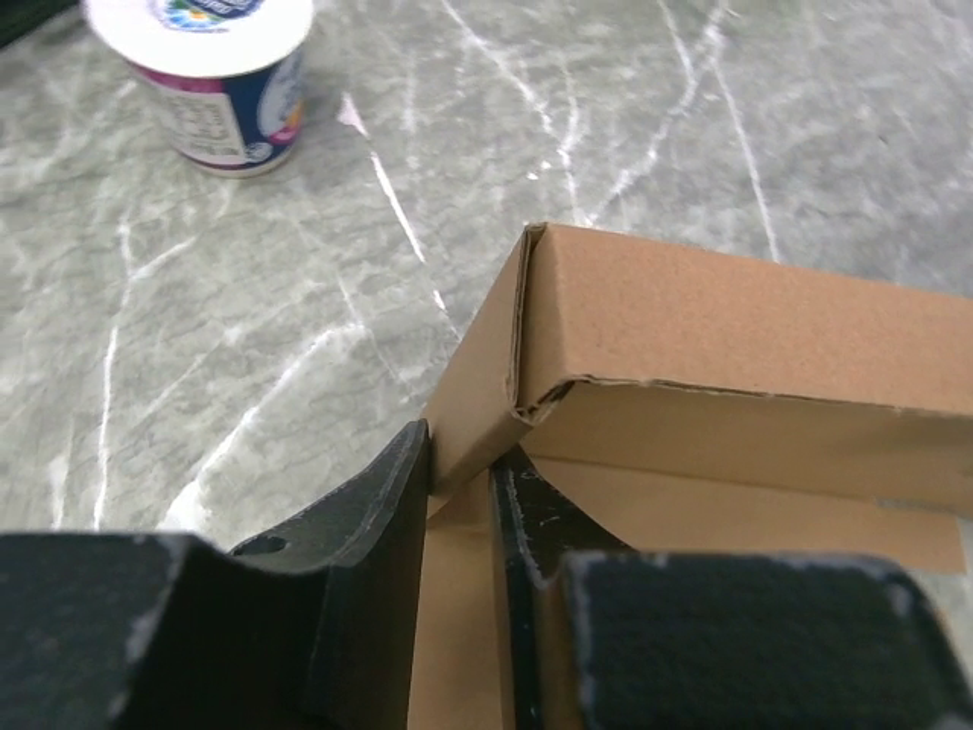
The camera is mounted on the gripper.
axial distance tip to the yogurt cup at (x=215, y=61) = 4.7 inches
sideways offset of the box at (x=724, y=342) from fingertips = Right by 1.7 inches
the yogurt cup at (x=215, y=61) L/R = Left
